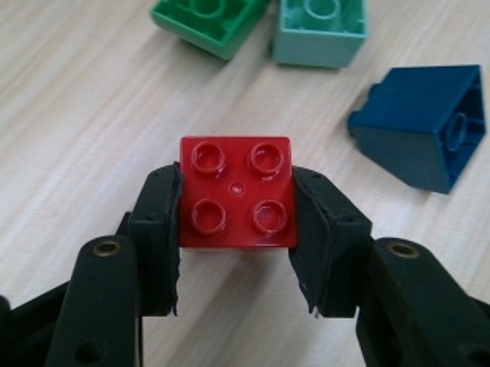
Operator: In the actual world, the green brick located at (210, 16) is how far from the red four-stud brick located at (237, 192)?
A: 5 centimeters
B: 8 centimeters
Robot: B: 8 centimeters
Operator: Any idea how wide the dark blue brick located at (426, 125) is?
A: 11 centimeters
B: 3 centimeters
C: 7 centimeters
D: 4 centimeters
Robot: D: 4 centimeters
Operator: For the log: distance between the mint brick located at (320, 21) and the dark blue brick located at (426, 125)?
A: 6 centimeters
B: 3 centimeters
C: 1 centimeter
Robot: A: 6 centimeters
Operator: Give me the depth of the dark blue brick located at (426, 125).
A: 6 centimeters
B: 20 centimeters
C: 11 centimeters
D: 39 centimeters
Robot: C: 11 centimeters
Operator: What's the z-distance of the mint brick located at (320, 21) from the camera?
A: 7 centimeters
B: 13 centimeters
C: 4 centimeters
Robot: B: 13 centimeters
